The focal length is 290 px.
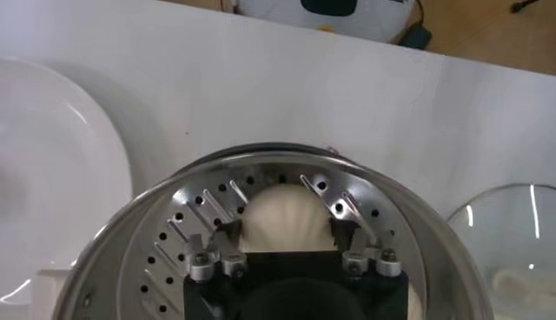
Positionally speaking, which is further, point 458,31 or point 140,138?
point 458,31

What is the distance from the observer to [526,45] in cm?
115.0

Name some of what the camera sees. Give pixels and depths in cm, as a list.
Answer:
- perforated tray (175,229): 24.9 cm

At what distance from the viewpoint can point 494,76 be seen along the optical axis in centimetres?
39.0

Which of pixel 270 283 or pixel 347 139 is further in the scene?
pixel 347 139

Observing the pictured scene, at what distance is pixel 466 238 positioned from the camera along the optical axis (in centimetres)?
41.9

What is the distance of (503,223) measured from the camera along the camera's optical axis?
16.45 inches

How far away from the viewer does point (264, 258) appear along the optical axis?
6.08 inches

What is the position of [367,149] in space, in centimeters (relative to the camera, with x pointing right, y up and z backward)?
(12.1, 2.2, -39.7)

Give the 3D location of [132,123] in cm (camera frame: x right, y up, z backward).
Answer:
(-19.6, 5.5, -37.8)

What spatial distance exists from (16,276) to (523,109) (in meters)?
0.740

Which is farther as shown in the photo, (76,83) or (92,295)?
(76,83)

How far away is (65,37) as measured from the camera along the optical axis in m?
0.359

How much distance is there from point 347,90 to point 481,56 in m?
1.104

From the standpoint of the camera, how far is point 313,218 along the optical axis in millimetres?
235

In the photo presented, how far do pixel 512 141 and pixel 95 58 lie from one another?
0.579m

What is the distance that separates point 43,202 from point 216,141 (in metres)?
0.247

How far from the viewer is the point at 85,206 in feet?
1.256
